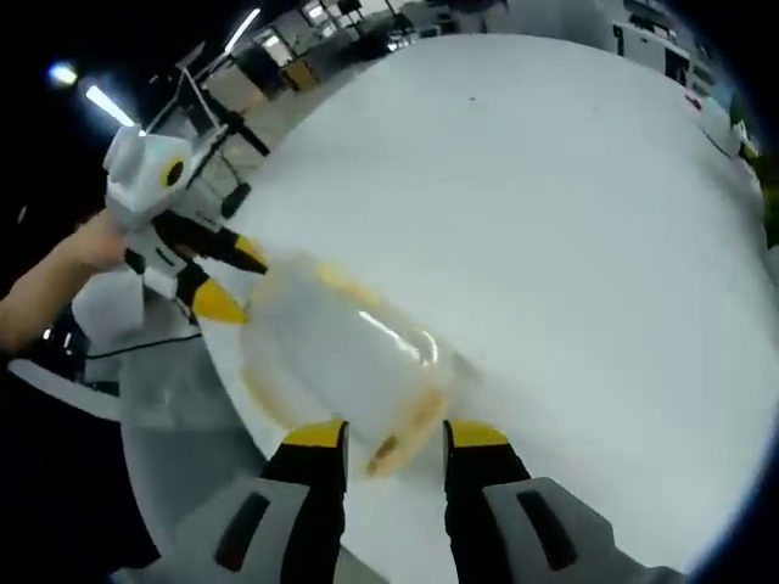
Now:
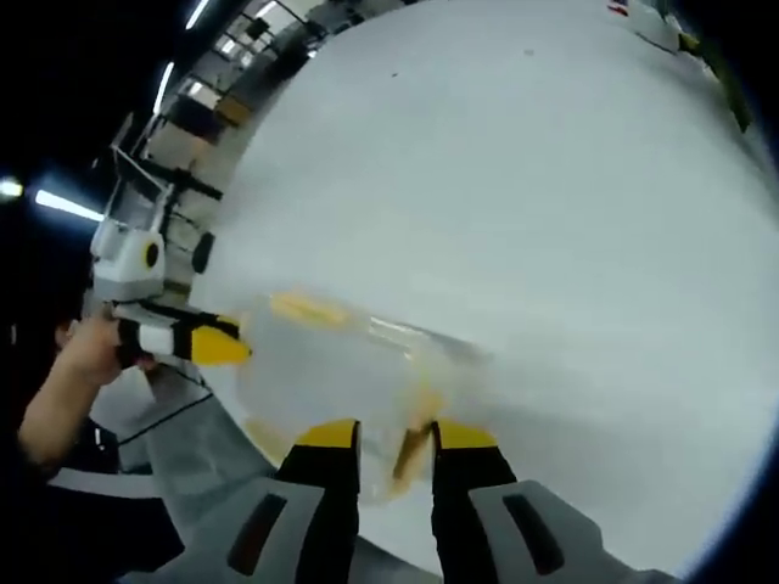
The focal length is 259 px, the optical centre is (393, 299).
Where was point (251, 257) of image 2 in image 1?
[282, 217]
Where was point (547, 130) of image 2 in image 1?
[593, 192]
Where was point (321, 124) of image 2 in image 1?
[388, 117]
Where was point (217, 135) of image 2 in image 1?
[274, 92]
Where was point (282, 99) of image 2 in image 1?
[355, 79]
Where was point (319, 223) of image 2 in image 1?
[360, 207]
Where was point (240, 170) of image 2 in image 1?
[294, 133]
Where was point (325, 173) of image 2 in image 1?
[379, 163]
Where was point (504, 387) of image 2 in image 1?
[488, 406]
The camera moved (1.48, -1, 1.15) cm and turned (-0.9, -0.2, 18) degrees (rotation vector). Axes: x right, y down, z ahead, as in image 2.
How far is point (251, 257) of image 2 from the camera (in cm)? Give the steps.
Match in image 1: (282, 217)
Lens distortion: too large to triangulate
Depth by eye ≈ 36.2 cm
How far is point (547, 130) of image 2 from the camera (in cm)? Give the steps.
Match in image 1: (593, 192)
Lens distortion: too large to triangulate
Depth by eye ≈ 17.2 cm
